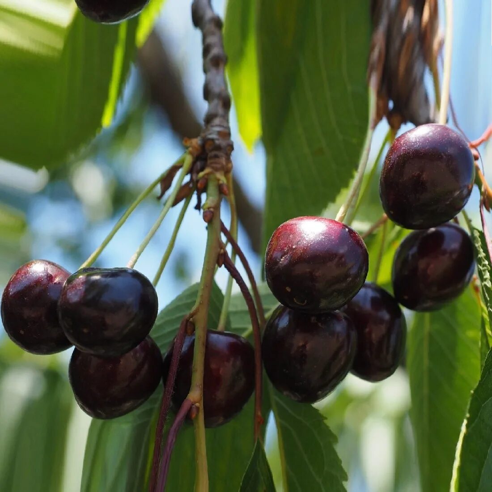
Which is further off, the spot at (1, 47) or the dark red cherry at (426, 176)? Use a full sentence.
Between the spot at (1, 47) and the dark red cherry at (426, 176), the object deeper in the scene is the spot at (1, 47).
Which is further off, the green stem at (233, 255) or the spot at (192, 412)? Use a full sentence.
Between the green stem at (233, 255) and the spot at (192, 412), the object deeper in the scene is the green stem at (233, 255).
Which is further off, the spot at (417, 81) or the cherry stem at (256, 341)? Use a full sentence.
Between the spot at (417, 81) and the cherry stem at (256, 341), the object deeper in the scene is the spot at (417, 81).
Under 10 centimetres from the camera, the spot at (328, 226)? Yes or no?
No
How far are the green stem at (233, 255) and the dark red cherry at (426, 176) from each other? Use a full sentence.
The green stem at (233, 255) and the dark red cherry at (426, 176) are 5.3 centimetres apart.
